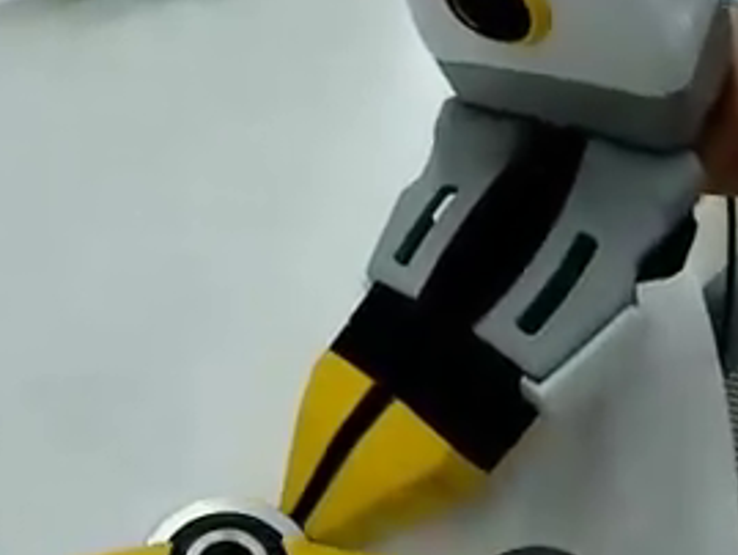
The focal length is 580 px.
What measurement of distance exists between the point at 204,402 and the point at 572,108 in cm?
13.7

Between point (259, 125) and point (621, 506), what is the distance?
0.918 ft

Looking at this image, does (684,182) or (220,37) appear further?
(220,37)

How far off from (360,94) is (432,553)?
32.0 centimetres

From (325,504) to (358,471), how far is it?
1.2cm

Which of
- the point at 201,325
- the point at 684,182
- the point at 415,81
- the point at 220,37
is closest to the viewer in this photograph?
the point at 684,182

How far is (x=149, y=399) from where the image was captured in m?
0.173

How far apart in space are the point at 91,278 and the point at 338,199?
12.2cm

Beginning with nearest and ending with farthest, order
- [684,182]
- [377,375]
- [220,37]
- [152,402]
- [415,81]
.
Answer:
[684,182]
[377,375]
[152,402]
[415,81]
[220,37]

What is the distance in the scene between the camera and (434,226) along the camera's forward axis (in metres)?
0.159

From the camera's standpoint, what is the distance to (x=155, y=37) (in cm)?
48.2

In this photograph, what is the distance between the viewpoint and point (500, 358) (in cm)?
12.9

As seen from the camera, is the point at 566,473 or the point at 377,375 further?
the point at 566,473

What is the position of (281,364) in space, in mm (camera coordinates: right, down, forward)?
(-29, 29, 193)

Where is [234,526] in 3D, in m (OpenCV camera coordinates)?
(-0.030, 0.058, 0.125)

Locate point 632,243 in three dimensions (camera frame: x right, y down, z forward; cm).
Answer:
(6.0, -0.8, 12.2)

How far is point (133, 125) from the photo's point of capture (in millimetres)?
326

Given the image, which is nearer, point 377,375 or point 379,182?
point 377,375

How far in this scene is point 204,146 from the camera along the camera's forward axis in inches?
12.19

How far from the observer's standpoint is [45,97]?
356mm

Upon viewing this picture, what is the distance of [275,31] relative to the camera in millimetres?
507

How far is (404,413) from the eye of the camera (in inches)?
5.22

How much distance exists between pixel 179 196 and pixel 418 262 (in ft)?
0.509
